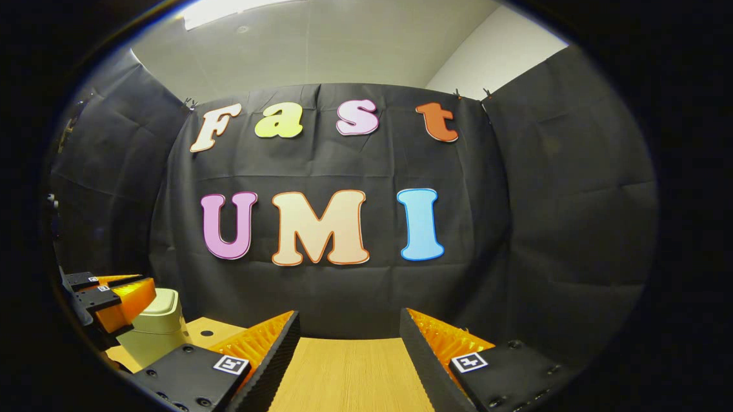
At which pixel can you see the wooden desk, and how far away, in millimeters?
(352, 382), 357 millimeters

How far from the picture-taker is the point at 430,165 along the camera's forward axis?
83.8 centimetres

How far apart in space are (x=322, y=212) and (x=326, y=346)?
1.760 feet

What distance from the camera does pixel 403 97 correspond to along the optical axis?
0.987 m

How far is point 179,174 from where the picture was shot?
70.9 centimetres

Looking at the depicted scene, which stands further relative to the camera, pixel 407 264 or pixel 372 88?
pixel 372 88

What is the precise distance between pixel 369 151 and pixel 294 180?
0.317 m

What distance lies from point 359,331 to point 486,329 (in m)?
0.563

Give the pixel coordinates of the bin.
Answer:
(155,324)

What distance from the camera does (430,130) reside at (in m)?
0.921

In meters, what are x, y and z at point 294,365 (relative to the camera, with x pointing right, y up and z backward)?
(-0.197, -0.510, -0.415)

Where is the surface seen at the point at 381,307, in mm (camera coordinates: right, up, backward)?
(57, -385, -646)

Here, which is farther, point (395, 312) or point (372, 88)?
point (372, 88)

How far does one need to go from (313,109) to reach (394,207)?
625mm

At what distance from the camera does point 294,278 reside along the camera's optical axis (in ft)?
2.148

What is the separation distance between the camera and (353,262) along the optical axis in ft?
2.222

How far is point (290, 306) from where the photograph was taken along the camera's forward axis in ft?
2.072

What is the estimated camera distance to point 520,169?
814 mm

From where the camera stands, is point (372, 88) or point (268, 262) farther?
point (372, 88)
